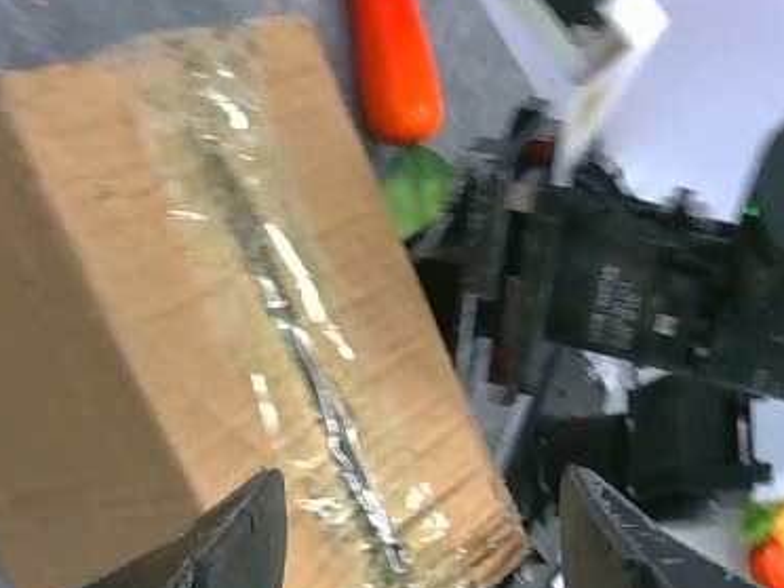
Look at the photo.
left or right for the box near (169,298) left
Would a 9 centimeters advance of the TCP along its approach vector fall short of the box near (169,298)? No
